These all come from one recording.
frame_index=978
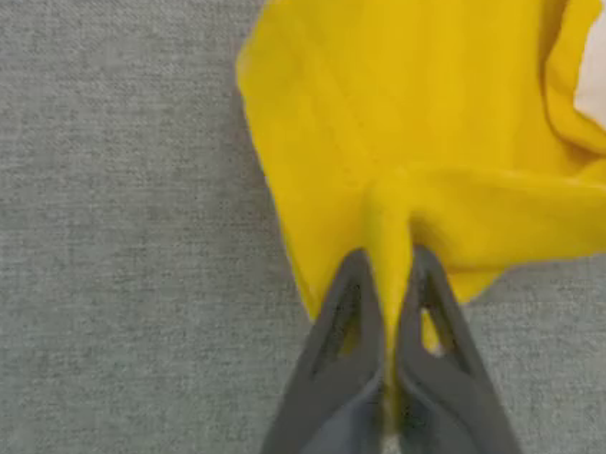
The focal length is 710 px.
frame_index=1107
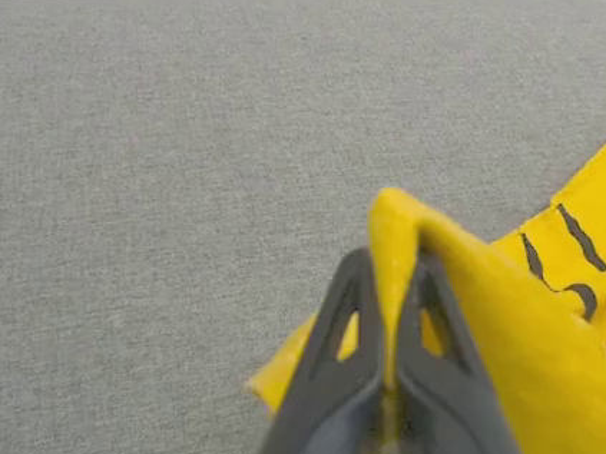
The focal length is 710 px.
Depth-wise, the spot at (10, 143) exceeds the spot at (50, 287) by 50mm.
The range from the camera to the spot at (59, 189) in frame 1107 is 292mm.
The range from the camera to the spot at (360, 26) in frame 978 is 145mm.
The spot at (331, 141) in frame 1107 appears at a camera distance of 318mm.
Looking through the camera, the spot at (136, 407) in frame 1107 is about 231mm away.
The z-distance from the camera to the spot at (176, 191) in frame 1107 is 292mm.
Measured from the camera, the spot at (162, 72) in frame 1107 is 354mm away.
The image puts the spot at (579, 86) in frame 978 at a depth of 160mm.
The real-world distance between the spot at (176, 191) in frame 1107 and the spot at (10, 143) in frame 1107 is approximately 79mm.
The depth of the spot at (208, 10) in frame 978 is 171mm.
